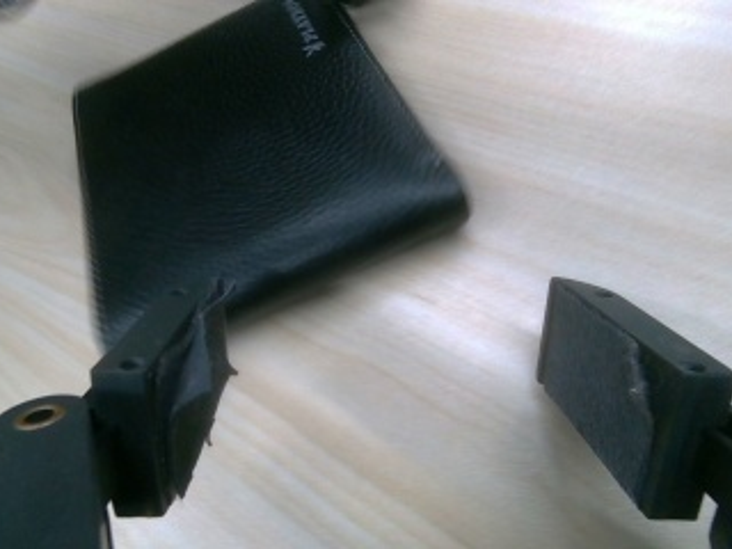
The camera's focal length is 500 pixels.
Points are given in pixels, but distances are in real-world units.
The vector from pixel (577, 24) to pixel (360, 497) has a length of 0.143 meters.
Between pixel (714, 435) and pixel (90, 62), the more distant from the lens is pixel (90, 62).
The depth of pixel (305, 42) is 0.152 meters.
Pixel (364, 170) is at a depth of 0.131 meters.
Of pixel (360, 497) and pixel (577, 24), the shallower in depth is pixel (360, 497).
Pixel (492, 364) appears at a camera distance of 0.117 meters.
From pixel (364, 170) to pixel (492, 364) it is 0.058 meters.
